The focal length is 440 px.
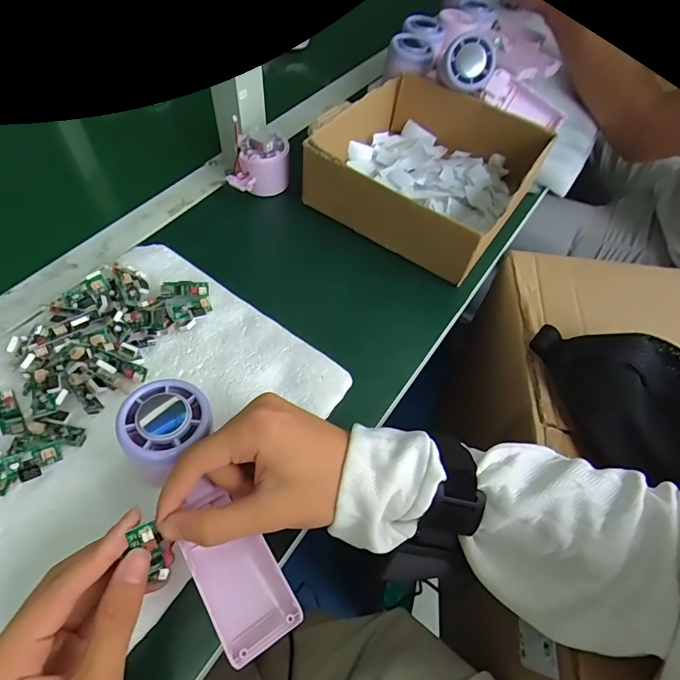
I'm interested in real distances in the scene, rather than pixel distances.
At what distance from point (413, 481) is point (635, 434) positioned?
0.212m

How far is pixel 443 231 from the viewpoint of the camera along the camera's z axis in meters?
0.395

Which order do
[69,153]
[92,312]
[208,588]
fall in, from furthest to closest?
[69,153], [92,312], [208,588]

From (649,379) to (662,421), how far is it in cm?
3.5

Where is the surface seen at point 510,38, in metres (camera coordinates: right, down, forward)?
(0.230, -0.406, 0.598)

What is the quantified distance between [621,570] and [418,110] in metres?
0.497

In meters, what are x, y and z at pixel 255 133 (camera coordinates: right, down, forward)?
(-0.091, -0.221, 0.474)

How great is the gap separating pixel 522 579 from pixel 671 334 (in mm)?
398

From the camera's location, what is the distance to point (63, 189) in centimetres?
82.8

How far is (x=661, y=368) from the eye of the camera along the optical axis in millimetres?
365

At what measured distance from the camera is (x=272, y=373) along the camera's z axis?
36.2 centimetres

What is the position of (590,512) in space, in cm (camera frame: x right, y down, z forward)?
(15.2, 10.5, 26.9)

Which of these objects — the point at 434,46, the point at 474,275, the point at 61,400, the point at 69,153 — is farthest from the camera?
the point at 69,153

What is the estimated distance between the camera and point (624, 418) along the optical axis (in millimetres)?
356

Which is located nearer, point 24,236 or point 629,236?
point 629,236

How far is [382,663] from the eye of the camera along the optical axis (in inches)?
14.76

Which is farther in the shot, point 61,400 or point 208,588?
point 61,400

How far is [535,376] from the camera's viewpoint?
394 millimetres

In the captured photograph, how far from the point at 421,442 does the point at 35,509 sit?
257 mm

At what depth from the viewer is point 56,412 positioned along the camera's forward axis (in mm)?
314

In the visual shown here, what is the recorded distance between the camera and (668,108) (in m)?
0.567

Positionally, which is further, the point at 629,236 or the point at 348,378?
the point at 629,236

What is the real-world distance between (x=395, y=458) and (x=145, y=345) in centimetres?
22.4
